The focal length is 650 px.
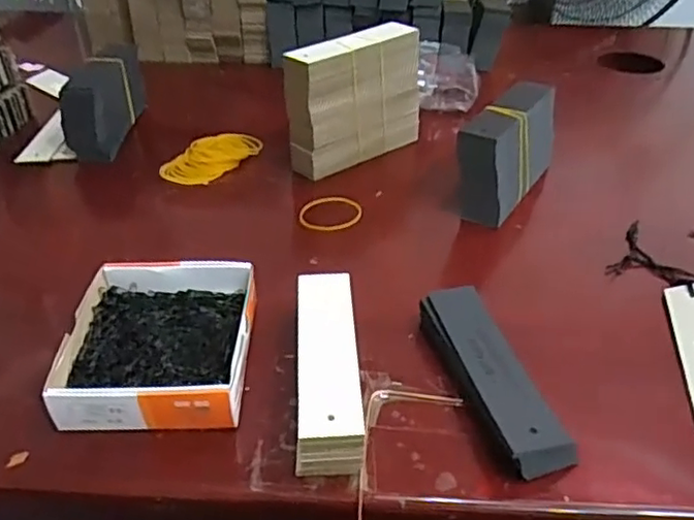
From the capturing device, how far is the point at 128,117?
2.074ft

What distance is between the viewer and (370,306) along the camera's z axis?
1.415ft

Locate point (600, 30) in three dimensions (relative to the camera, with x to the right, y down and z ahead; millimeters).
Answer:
(472, -428, 1210)

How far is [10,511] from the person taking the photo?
1.189m

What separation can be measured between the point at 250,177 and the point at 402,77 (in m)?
0.163

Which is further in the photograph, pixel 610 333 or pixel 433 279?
pixel 433 279

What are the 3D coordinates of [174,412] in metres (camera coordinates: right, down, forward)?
(-0.090, 0.079, 0.338)

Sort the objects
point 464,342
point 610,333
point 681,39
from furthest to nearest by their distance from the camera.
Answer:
point 681,39 → point 610,333 → point 464,342

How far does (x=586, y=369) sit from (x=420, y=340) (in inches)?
4.27

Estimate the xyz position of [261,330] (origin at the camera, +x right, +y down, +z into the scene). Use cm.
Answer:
(-5.5, 4.6, 42.1)

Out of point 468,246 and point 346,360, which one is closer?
point 346,360

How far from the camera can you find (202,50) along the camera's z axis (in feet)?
2.568

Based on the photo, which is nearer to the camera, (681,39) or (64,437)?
(64,437)

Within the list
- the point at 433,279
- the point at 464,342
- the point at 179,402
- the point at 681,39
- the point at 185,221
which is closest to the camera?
the point at 179,402

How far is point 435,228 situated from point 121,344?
25.9 cm

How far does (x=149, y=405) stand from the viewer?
0.335 meters

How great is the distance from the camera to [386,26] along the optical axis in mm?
574

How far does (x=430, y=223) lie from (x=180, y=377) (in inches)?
9.75

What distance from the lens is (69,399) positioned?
1.109 feet

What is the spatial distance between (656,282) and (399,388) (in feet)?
0.693

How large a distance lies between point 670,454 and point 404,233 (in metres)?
0.245

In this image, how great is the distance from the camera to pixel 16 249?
2.076 feet

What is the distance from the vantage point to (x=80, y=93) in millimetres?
571
